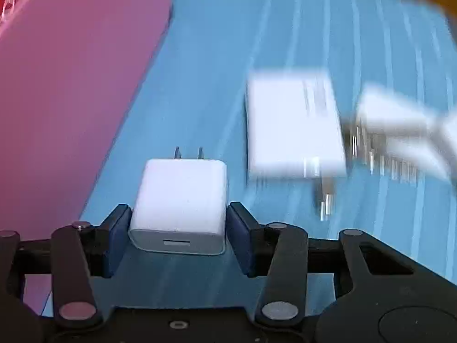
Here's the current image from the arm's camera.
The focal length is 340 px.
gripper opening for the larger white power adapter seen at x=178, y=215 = 0.034 metres
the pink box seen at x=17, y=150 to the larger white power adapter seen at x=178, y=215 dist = 0.065 metres
